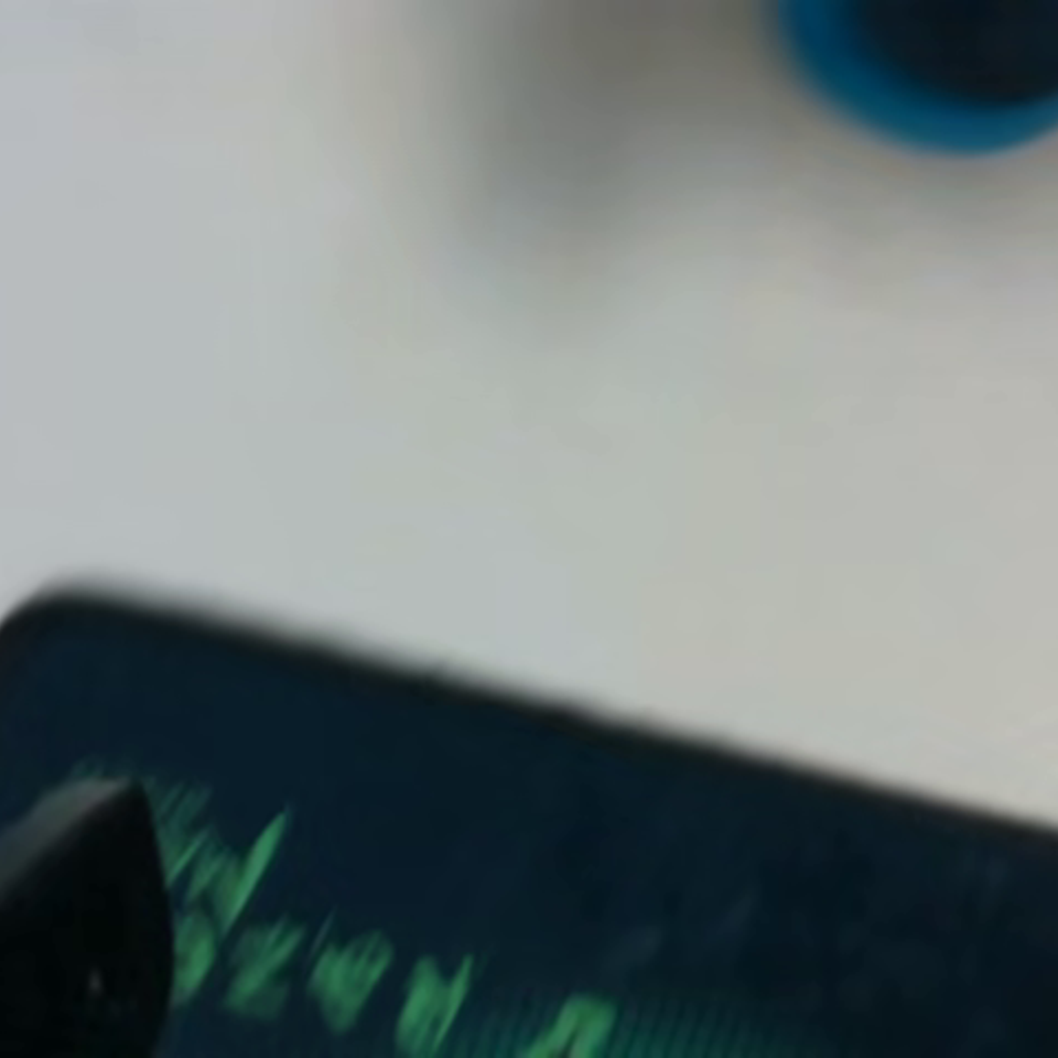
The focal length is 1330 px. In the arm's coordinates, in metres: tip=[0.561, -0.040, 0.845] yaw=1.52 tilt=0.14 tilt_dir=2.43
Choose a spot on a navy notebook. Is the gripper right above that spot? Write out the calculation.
Navy notebook: pixel (424, 865)
Spot straight below the gripper: (613, 536)
Error right in the picture: about -0.034 m
Error up in the picture: about -0.059 m
Picture right, in the arm's axes = (cos(yaw), sin(yaw)) = (cos(1.52), sin(1.52)) = (0.051, 0.999)
Picture up, in the arm's axes = (-sin(yaw), cos(yaw)) = (-0.999, 0.051)
Move = error right * picture right + error up * picture up = -0.034 * (0.051, 0.999) + (-0.059) * (-0.999, 0.051) = (0.057, -0.037) m
Goal = tip + move = (0.561, -0.040) + (0.057, -0.037) = (0.618, -0.077) m
Distance to move = sqrt(0.057^2 + (-0.037)^2) = 0.068 m
Lined up (within 0.02 m)? 0.068 >= 0.02, so no
